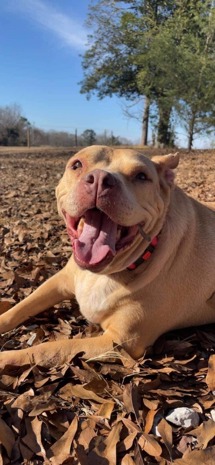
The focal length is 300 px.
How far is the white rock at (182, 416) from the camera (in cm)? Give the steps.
Opposite edges: (165, 416), (198, 424)
True size: about 4.7 cm
Size in the image = sqrt((198 - 165)^2 + (424 - 416)^2) = 34 px
Distance from the camera = focal length * true size / size in the image = 300 * 4.7 / 34 = 41.5 cm
